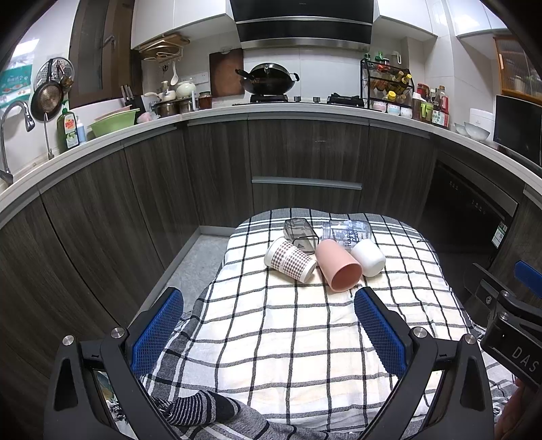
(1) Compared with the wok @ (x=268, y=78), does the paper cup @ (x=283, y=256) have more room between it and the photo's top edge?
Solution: yes
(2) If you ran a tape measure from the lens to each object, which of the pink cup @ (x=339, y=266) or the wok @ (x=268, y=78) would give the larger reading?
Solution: the wok
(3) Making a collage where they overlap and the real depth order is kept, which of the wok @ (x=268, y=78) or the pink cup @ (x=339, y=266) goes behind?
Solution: the wok
